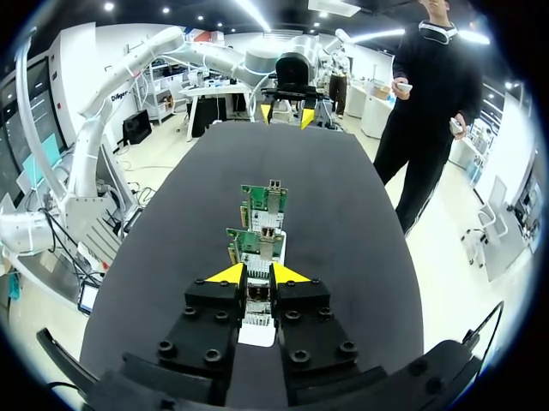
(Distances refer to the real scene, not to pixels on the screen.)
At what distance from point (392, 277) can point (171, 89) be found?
324.2 centimetres

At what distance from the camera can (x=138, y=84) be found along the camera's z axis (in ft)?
8.100

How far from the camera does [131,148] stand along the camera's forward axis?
242.0 cm

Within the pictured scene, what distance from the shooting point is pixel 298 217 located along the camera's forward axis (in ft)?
1.311

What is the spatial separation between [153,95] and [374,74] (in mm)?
5800

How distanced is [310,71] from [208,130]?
22.56 inches

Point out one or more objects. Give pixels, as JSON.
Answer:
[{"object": "module", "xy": [258, 295]}]

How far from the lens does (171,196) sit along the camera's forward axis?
1.475 feet

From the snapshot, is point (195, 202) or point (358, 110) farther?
point (358, 110)

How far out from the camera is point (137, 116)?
235.6cm

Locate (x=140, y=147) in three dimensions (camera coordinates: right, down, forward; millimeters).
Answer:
(-2045, -861, 2403)

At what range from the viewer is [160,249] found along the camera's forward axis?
332mm

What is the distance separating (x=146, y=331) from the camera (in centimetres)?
20.3

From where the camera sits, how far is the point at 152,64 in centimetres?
251.5

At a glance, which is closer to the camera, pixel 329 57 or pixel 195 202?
pixel 195 202

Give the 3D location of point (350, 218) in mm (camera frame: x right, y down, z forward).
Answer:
(201, 45, 390)

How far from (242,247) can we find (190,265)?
16.4cm

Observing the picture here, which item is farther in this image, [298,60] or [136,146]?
[136,146]
